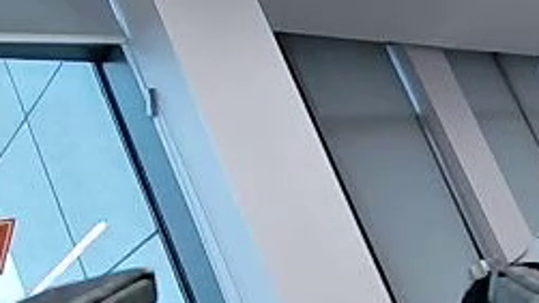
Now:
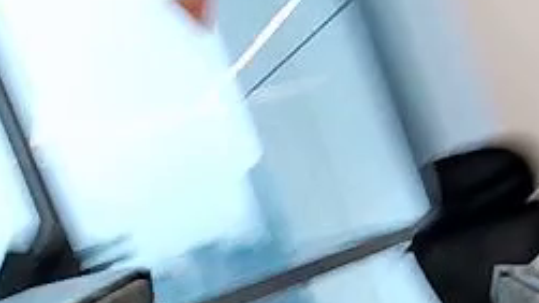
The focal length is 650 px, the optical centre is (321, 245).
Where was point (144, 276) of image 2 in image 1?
on the gripper
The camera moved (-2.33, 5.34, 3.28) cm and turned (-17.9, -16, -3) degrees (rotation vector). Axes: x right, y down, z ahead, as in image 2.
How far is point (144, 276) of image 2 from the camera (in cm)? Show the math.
Same point in image 1: it moves with the camera, so can't triangulate
Depth by eye ≈ 9.9 cm
